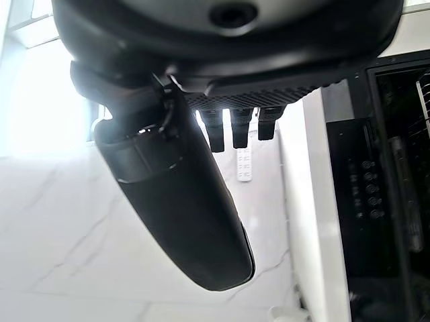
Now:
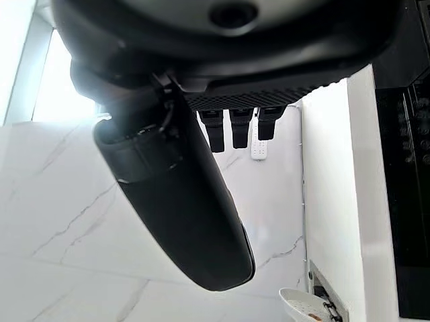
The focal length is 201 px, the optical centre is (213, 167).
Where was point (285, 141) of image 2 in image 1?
[268, 163]
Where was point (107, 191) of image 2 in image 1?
[102, 220]
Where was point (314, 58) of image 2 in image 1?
on the gripper
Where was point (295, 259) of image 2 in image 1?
[282, 272]
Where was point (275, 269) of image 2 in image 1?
[266, 281]
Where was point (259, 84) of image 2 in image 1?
on the gripper
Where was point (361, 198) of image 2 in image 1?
[325, 245]
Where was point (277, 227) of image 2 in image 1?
[265, 243]
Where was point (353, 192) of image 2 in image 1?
[319, 239]
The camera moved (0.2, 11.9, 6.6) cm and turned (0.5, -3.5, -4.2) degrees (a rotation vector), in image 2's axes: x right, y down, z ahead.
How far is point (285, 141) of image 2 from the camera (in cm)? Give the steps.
In image 1: (268, 163)
Lens distortion: small
Corrected for the turn = (268, 163) rotated by (-0.5, 3.5, 4.2) degrees = (282, 169)
Parallax in y = 169 - 141 = 28 px
Pixels from centre = 169 - 167 = 2 px
Depth = (focal length * move down - pixels from centre * move ahead) / parallax = (201 * 11.9 - 2 * 6.6) / 28 = (2391.9 - 13.2) / 28 = 2378.7 / 28 = 85.0 cm
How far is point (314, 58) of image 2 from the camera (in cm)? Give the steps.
In image 1: it moves with the camera, so can't triangulate
Depth by eye ≈ 4.9 cm
